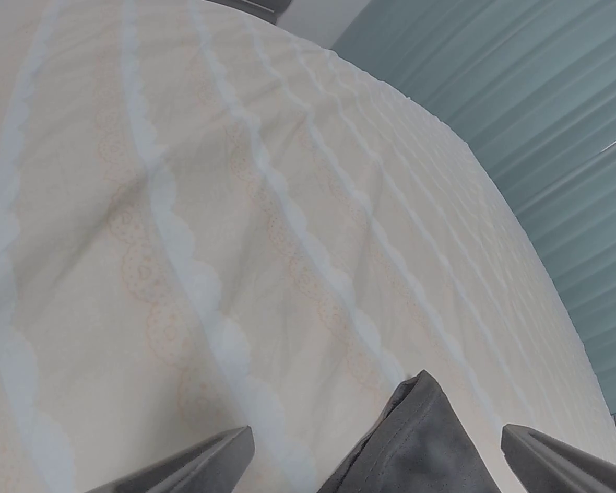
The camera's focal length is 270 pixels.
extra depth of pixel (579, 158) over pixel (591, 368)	256mm
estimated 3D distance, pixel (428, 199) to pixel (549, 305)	524mm
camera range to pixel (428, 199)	324mm
